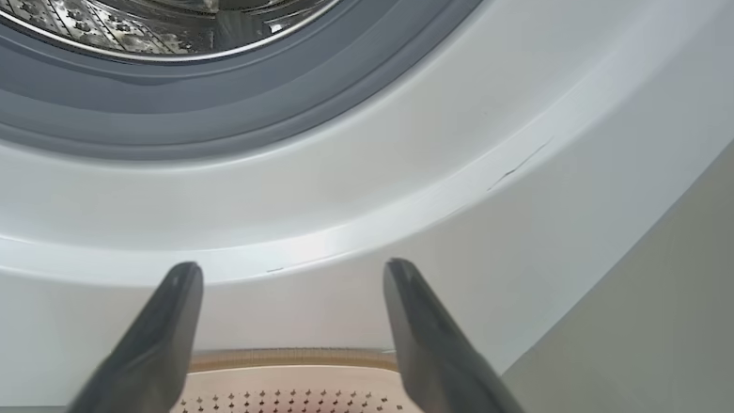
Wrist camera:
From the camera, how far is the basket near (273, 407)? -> Maybe 13.9 in.
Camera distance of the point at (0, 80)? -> Roughly 7.0 in from the viewpoint.
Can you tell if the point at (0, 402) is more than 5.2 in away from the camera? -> Yes.
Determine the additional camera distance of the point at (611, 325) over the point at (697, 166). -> Around 12.5 in deeper.
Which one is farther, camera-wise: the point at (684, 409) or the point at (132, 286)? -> The point at (684, 409), by depth.
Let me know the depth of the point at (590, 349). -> The depth is 20.8 in.
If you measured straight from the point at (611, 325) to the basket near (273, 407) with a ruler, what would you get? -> About 15.7 in.
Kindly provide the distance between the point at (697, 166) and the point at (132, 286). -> The distance is about 11.6 in.
